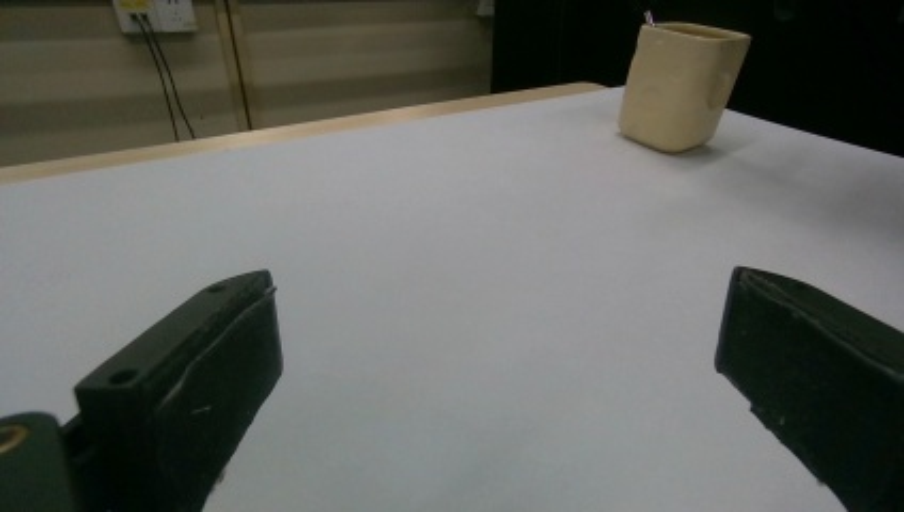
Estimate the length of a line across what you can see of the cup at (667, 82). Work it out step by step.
True span: about 9.8 cm
Endpoints: (628, 72), (727, 99)
Span in the image = sqrt((727 - 628)^2 + (99 - 72)^2) = 103 px
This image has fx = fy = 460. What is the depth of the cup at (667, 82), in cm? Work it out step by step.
Depth = focal length * true span / span in the image = 460 * 9.8 / 103 = 43.8 cm
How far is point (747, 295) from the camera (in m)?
0.084
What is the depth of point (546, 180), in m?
0.399
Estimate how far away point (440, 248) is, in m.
0.304
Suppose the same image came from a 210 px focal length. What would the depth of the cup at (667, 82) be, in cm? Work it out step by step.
Depth = focal length * true span / span in the image = 210 * 9.8 / 103 = 20.0 cm
